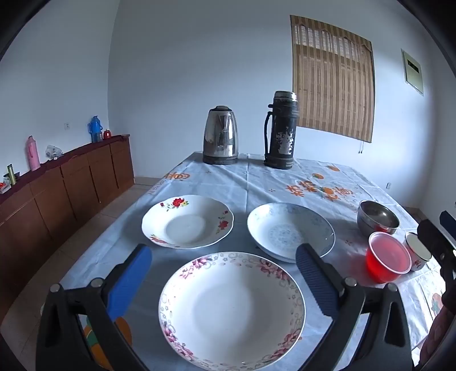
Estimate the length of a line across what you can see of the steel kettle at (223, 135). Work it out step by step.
Actual size ≈ 14.4 cm
Edges: (204, 135), (237, 135)
Size in the image = 237 - 204 = 33 px
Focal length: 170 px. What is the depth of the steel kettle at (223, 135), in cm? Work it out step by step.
Depth = focal length * actual size / size in the image = 170 * 14.4 / 33 = 74.2 cm
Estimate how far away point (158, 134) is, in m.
2.084
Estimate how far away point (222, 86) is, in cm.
168.6
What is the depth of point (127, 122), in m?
2.077
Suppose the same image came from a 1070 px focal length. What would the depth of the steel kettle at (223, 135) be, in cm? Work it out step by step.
Depth = focal length * actual size / size in the image = 1070 * 14.4 / 33 = 466.9 cm
